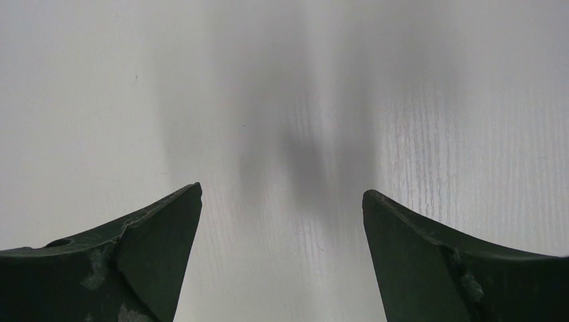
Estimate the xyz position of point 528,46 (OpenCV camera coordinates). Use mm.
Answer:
(140, -67, 166)

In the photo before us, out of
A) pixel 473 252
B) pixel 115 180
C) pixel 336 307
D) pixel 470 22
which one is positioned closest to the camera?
pixel 473 252

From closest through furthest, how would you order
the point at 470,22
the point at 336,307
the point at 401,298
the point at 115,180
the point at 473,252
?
the point at 473,252, the point at 401,298, the point at 470,22, the point at 336,307, the point at 115,180

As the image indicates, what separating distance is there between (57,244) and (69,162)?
7.90 inches

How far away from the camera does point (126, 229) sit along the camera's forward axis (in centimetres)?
8.7

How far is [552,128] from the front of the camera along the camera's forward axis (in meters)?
0.168

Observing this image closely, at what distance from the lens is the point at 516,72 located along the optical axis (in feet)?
0.553

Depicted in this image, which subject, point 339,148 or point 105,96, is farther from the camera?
point 105,96

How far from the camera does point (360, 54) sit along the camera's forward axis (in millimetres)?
183

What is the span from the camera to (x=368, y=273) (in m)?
0.200

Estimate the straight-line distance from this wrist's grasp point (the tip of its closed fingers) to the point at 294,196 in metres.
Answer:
0.055

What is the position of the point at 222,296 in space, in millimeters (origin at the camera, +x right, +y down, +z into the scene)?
(-50, 105, 225)

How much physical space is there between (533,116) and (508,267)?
6.44 inches

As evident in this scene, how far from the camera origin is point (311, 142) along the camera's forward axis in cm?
19.6

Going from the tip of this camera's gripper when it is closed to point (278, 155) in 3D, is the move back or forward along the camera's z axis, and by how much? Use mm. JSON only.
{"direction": "forward", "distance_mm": 52}

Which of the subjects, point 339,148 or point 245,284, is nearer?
point 339,148

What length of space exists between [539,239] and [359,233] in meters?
0.107

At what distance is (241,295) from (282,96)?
0.152m

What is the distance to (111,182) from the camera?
0.758 feet

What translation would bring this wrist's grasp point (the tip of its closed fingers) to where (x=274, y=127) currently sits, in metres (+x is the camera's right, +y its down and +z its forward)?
(-0.005, -0.041, 0.050)

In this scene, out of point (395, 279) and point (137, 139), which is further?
point (137, 139)

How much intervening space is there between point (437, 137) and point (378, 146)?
0.118 ft

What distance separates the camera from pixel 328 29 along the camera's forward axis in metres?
0.186

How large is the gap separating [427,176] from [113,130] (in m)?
0.231

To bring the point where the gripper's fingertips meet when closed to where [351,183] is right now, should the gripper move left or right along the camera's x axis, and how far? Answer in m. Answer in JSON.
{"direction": "right", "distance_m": 0.047}

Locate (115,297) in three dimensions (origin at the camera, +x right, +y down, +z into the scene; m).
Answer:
(-0.045, 0.036, 0.076)

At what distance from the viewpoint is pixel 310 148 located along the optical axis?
0.646ft
